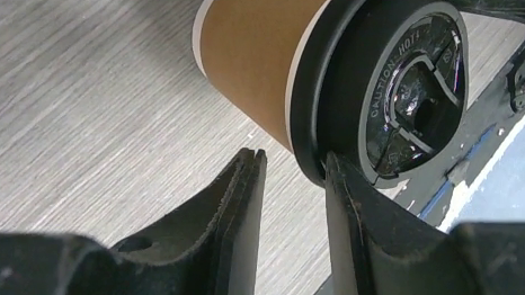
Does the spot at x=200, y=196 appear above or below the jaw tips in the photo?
below
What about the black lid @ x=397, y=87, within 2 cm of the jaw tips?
no
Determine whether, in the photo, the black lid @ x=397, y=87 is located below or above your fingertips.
above
